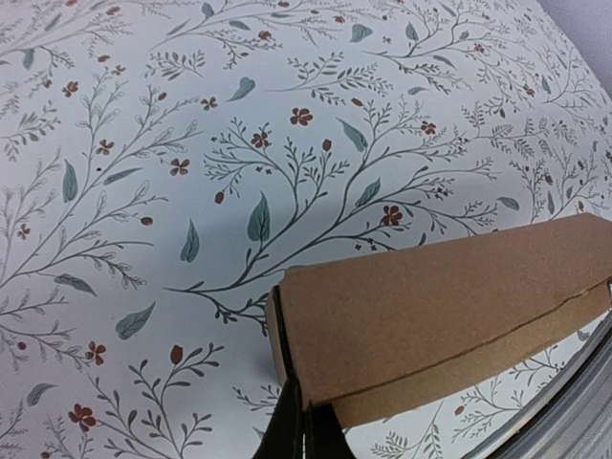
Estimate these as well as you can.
The z-distance from the camera to the surface at (77, 360) is 15.9 cm.
Looking through the camera, the surface at (201, 175) is about 20.5 cm away.
The depth of the surface at (378, 178) is 22.4 cm.
Taking depth into account, the surface at (236, 290) and the surface at (315, 446) are 13.6 cm apart.
Relative to the camera, the surface at (236, 290) sits at a depth of 18.9 cm.
